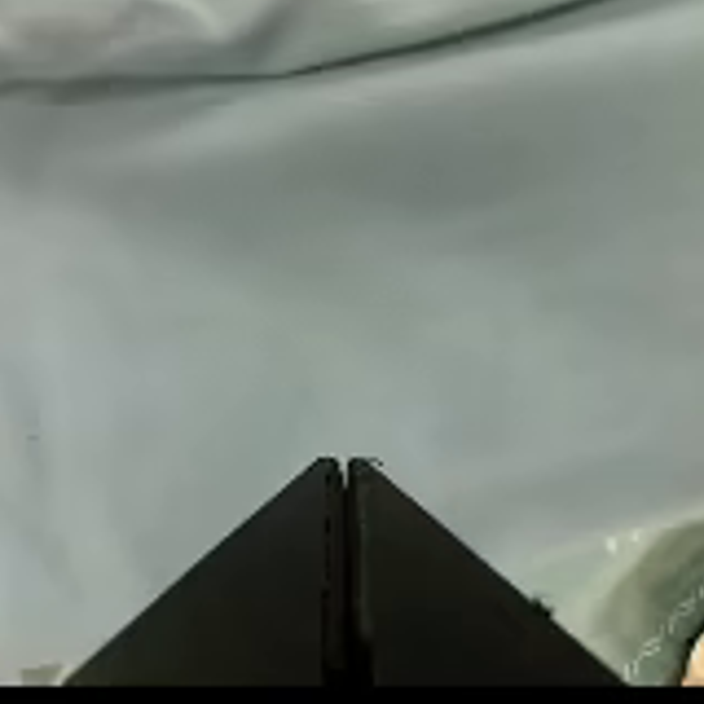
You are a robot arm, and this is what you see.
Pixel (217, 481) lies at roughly 32.7 centimeters from the camera.
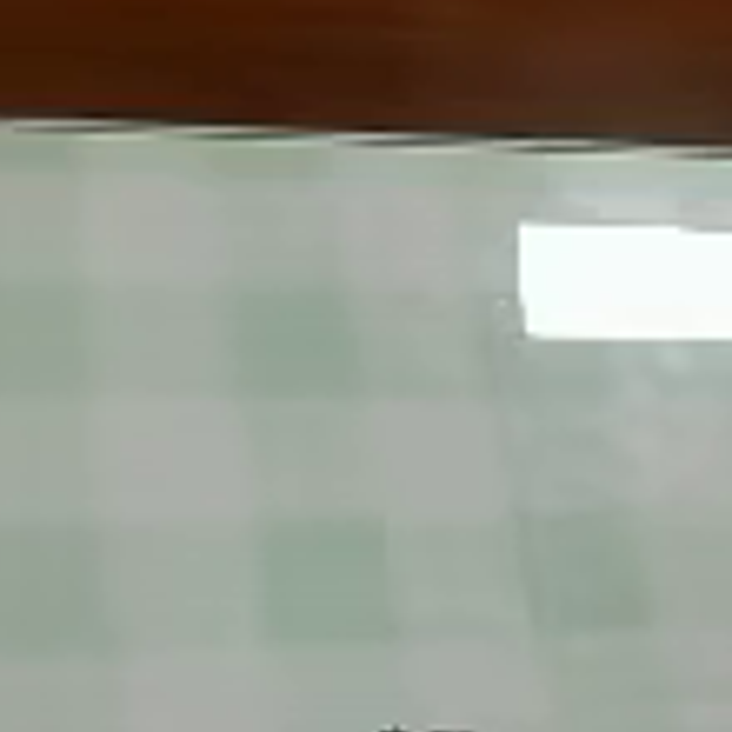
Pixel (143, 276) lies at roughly 48.1 centimeters from the camera.
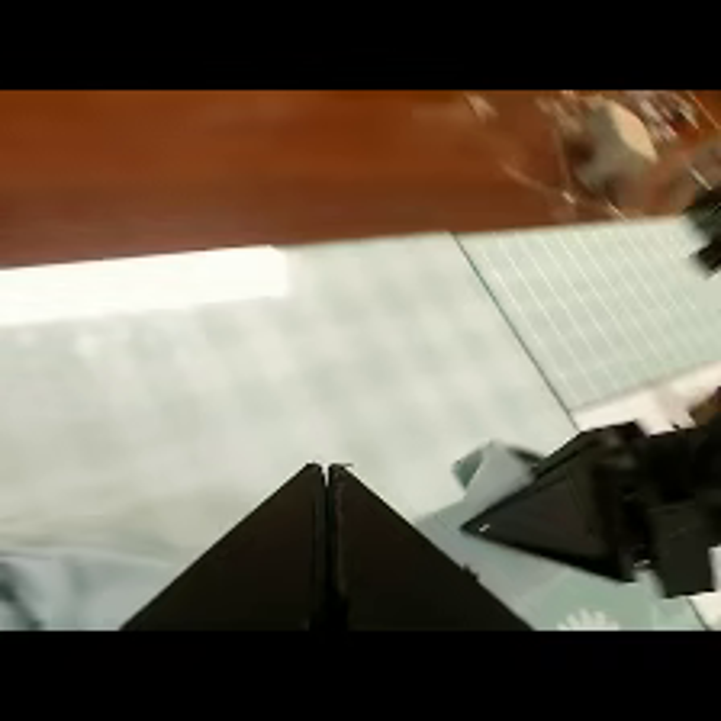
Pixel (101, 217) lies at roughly 69.3 centimeters from the camera.
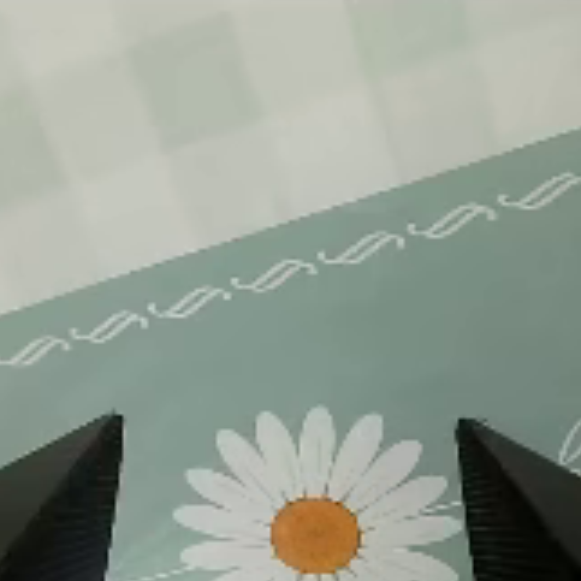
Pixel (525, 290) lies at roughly 32.5 centimeters from the camera.
